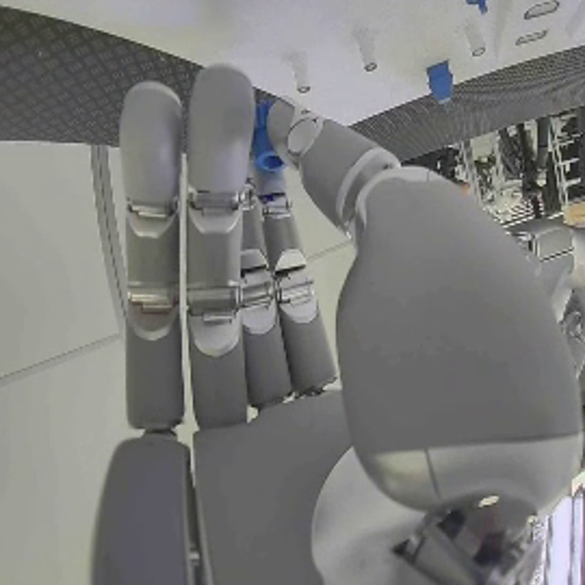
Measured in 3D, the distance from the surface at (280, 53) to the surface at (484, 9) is 0.11 m.
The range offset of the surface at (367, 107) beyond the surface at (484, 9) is 0.17 m.
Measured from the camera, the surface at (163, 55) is 0.13 m away.
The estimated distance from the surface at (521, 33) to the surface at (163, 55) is 0.23 m.
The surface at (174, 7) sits 0.10 m from the camera.
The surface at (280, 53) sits 0.15 m from the camera.
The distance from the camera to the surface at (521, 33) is 0.12 m.
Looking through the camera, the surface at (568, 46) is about 0.14 m away.
